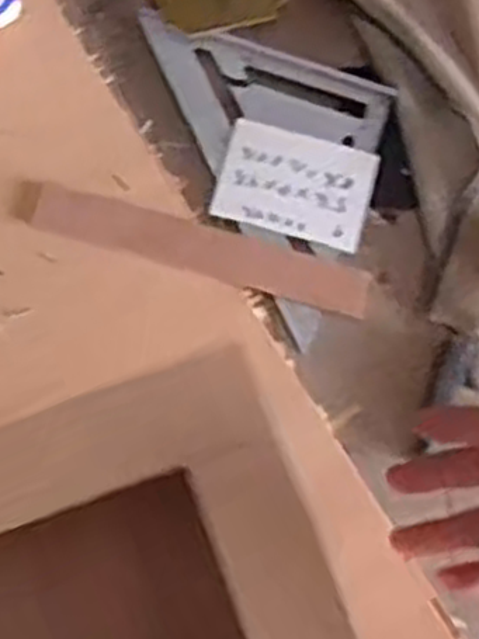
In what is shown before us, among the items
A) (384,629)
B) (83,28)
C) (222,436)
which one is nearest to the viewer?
(222,436)

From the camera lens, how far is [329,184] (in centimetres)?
65.6

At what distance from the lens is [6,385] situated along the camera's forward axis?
23.83 inches

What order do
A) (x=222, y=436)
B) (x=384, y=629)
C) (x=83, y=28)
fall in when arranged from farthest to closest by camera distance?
1. (x=83, y=28)
2. (x=384, y=629)
3. (x=222, y=436)

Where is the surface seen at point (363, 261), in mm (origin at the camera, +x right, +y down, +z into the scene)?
(79, -38, 653)

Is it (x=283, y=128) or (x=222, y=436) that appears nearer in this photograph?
(x=222, y=436)

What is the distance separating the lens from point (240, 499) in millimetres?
388

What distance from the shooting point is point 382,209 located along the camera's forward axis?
660mm

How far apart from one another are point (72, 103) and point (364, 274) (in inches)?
8.83

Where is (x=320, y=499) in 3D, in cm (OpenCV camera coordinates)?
(4.8, 10.7, 62.1)

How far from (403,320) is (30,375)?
0.772ft

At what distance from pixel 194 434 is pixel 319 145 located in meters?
0.32

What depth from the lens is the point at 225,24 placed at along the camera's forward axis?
0.67 m

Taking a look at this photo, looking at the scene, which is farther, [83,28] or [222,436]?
[83,28]

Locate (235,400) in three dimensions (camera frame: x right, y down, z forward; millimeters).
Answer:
(-2, 31, 393)

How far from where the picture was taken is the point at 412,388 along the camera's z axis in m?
0.64

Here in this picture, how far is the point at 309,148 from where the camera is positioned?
664 millimetres

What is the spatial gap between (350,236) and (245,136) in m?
0.10

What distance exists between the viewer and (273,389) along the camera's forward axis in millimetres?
625

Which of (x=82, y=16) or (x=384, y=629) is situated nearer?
(x=384, y=629)

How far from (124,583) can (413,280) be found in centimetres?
27.6

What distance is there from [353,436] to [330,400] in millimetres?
25

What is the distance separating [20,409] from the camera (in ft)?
1.99
